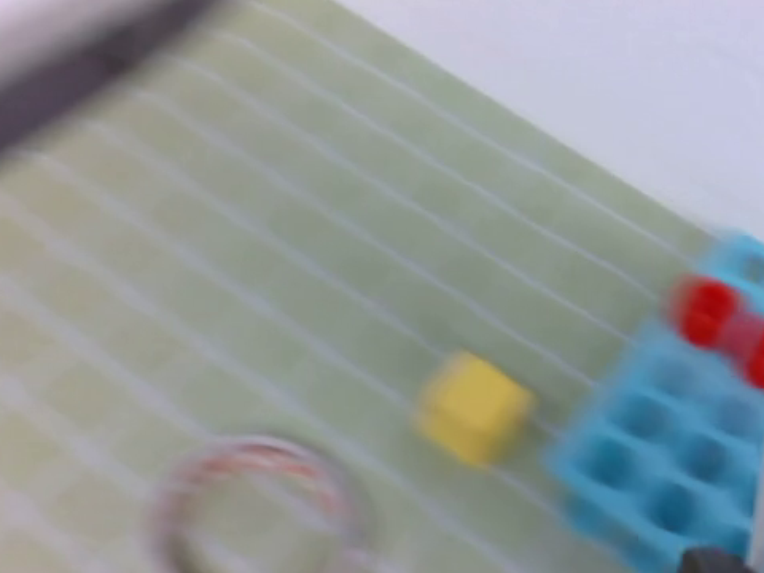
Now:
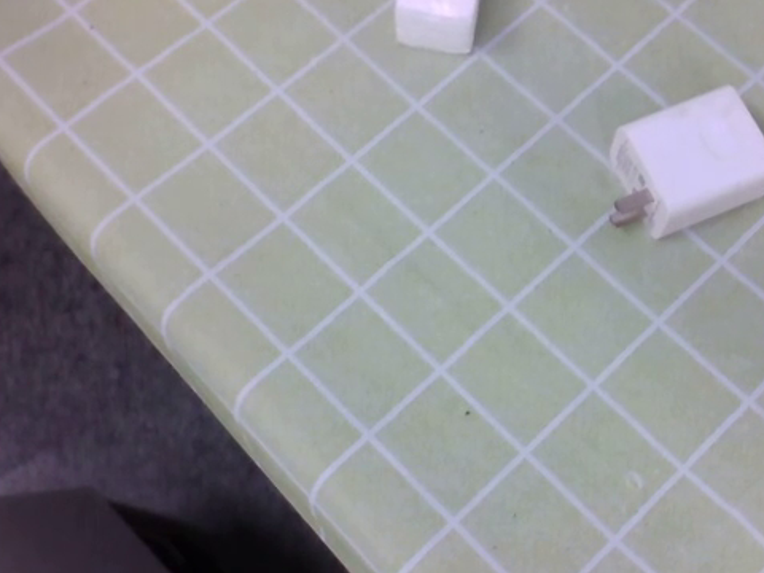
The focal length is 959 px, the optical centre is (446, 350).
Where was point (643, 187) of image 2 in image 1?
out of view
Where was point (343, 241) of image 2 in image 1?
out of view
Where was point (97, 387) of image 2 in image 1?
out of view
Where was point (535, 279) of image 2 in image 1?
out of view
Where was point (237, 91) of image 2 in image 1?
out of view
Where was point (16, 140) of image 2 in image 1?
out of view
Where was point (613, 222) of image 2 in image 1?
out of view
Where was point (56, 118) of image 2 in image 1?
out of view
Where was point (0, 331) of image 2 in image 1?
out of view
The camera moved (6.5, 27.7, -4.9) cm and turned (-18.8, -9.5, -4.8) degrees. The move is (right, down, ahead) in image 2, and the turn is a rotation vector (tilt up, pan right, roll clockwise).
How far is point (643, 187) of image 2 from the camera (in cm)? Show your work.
Match in image 1: out of view, so can't triangulate
Estimated depth ≈ 39.5 cm
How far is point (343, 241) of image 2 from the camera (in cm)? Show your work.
Match in image 1: out of view, so can't triangulate
Estimated depth ≈ 40.4 cm
